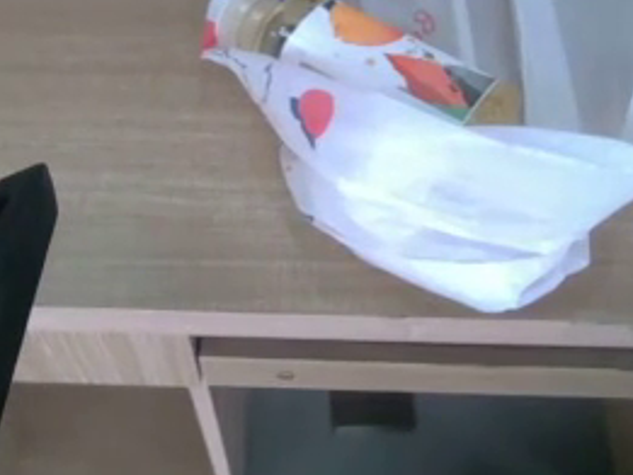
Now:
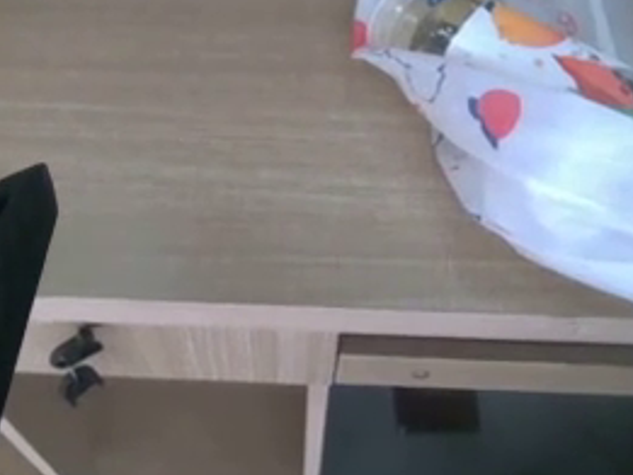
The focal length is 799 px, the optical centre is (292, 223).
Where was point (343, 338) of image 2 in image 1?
[195, 340]
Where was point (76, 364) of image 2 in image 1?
out of view
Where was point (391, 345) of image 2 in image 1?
[247, 346]
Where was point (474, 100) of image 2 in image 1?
[295, 100]
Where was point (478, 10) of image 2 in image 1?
[317, 10]
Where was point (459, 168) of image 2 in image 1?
[292, 169]
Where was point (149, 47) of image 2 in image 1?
[6, 50]
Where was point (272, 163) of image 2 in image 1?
[116, 165]
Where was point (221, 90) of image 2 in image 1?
[74, 93]
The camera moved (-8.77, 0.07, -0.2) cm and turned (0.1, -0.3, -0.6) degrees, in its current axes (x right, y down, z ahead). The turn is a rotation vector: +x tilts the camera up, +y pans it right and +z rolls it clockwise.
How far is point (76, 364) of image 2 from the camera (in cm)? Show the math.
Match in image 1: out of view, so can't triangulate
Depth ≈ 45.6 cm
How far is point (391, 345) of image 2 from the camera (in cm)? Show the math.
Match in image 1: (247, 346)
Lens distortion: small
Corrected for the turn = (247, 346) rotated by (-0.1, 0.3, 0.6) degrees = (250, 347)
Disparity in x = 250 - 391 = -141 px
Pixels from centre = 250 - 292 = -42 px
Depth = (focal length * move right - pixels from centre * move ahead) / disparity = (799 * (-8.77) - (-42) * (-0.2)) / (-141) = (-7007.23 - 8.4) / (-141) = -7015.63 / (-141) = 49.8 cm
